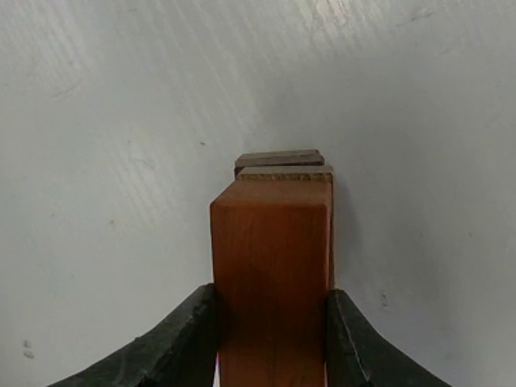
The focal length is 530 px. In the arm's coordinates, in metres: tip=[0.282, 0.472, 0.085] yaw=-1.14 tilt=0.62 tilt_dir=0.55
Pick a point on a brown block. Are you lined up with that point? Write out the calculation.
Brown block: pixel (270, 223)
Going straight down, the gripper lands at: (271, 300)
Offset right in the image ≈ 0.001 m
Offset up in the image ≈ 0.025 m
Image right, in the arm's axes = (cos(yaw), sin(yaw)) = (cos(-1.14), sin(-1.14)) = (0.418, -0.909)
Image up, in the arm's axes = (-sin(yaw), cos(yaw)) = (0.909, 0.418)
Move = offset right · image right + offset up · image up = 0.001 · (0.418, -0.909) + 0.025 · (0.909, 0.418) = (0.023, 0.010) m
Target = tip + move = (0.282, 0.472) + (0.023, 0.010) = (0.305, 0.482) m
Length of the move = √(0.023² + 0.010²) = 0.025 m
Lined up (within 0.02 m)? 0.025 ≥ 0.02, so no
